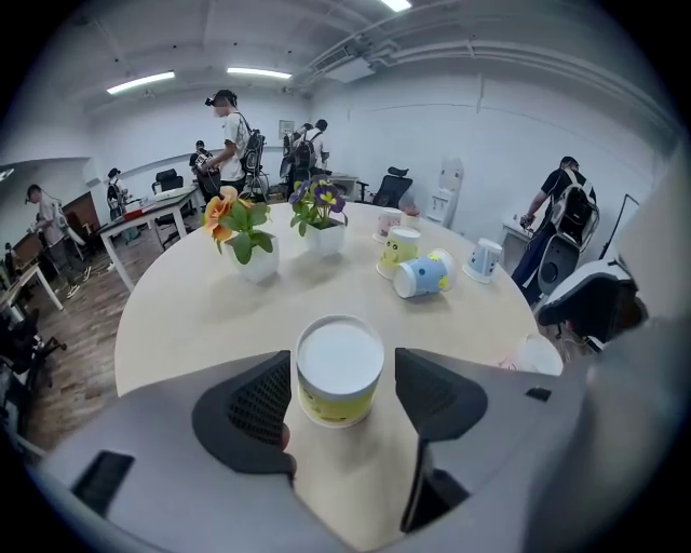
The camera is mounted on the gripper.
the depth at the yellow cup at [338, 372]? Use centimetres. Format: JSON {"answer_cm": 7.9}
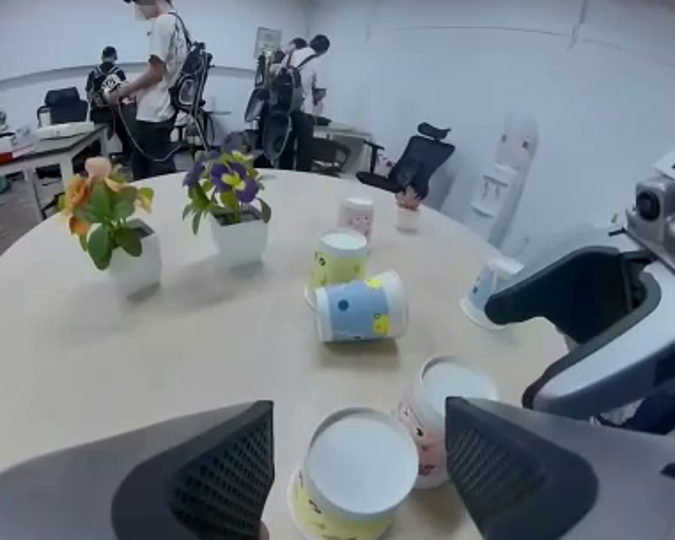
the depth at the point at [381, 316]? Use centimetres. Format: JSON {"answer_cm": 24.6}
